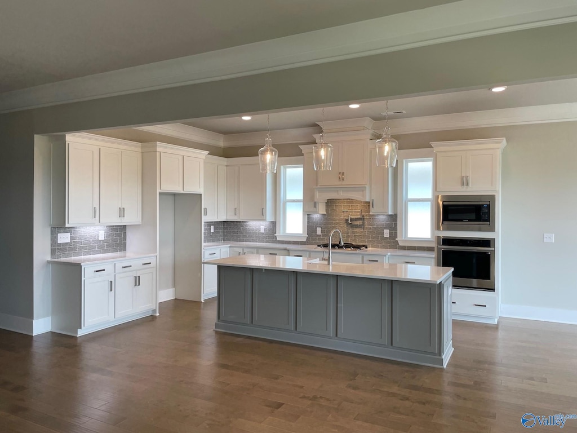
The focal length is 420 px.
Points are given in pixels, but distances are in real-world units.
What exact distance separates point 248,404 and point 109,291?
2835 mm

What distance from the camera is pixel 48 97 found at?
4641mm

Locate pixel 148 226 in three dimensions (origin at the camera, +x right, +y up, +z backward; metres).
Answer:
(-1.99, -0.15, -5.90)

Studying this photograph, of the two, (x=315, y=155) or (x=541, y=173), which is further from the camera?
(x=541, y=173)

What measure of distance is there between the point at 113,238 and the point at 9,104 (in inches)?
82.1

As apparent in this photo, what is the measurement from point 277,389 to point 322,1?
295 cm

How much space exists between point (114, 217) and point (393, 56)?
4.20 metres

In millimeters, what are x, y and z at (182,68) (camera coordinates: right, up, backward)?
(-932, 1305, -3666)

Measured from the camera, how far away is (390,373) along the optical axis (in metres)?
3.83

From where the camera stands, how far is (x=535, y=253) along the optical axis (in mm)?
5676

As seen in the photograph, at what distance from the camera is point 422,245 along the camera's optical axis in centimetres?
618

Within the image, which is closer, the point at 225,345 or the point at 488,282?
the point at 225,345

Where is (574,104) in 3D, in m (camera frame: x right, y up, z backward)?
(3.69, 1.45, -5.37)

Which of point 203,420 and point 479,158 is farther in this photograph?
point 479,158

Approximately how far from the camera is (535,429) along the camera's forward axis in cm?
286

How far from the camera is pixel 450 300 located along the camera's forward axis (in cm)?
438

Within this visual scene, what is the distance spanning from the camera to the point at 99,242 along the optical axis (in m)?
5.71

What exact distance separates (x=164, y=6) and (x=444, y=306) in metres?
3.52

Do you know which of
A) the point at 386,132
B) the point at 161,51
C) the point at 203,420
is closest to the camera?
the point at 203,420

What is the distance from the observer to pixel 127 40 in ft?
10.8

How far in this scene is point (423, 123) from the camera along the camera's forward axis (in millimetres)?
6156

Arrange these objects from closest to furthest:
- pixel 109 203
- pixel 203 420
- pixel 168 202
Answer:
1. pixel 203 420
2. pixel 109 203
3. pixel 168 202

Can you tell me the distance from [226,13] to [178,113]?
1.21 meters
